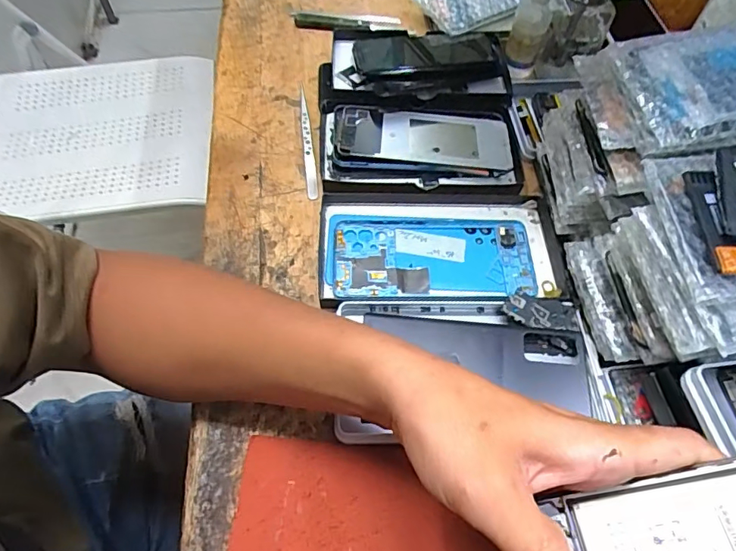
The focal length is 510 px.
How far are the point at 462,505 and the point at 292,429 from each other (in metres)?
0.165

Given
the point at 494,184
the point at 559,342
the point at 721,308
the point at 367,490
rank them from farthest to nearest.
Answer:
the point at 494,184, the point at 559,342, the point at 367,490, the point at 721,308

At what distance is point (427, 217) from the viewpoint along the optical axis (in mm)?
431

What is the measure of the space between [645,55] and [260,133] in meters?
0.317

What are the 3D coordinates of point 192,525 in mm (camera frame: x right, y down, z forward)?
(-106, 151, 305)

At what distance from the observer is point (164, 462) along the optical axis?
0.473m

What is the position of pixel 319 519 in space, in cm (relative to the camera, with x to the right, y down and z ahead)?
(-2.9, 14.7, 30.5)

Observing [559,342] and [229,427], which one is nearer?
[229,427]

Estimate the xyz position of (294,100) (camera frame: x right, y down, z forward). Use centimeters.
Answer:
(-7.2, -17.2, 49.5)

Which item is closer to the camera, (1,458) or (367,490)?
(367,490)

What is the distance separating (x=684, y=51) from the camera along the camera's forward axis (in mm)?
314

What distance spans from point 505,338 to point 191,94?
0.699 metres

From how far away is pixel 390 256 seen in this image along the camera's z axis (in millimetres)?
405

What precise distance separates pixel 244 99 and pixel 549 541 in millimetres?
448

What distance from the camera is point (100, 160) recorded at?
80.6 centimetres

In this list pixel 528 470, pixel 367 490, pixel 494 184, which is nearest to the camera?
pixel 528 470

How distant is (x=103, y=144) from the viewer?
0.837 meters

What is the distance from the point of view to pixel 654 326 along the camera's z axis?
30.9 centimetres

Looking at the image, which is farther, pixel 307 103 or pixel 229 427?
pixel 307 103

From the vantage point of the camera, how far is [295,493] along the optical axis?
1.022ft

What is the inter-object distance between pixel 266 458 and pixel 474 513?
0.550 feet

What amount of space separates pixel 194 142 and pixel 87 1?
0.987 meters

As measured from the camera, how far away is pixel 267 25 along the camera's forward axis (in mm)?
549
